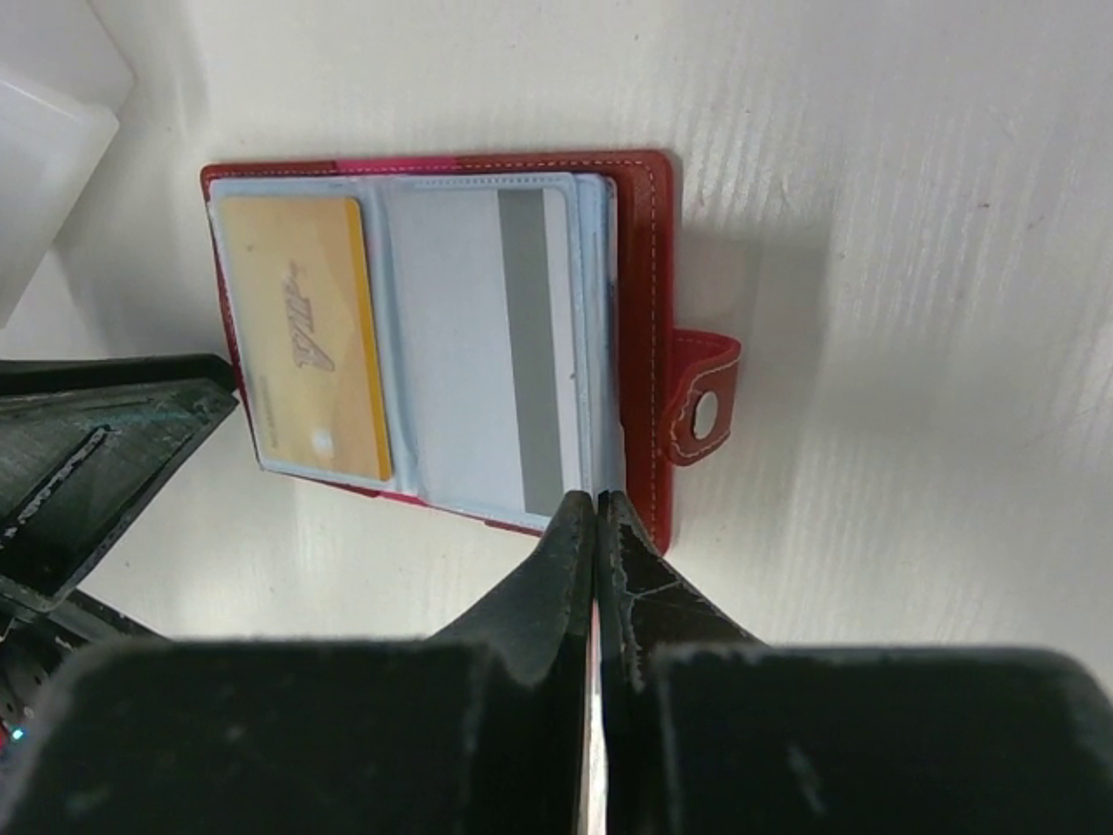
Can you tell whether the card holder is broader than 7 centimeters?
yes
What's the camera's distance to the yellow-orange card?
22.3 centimeters
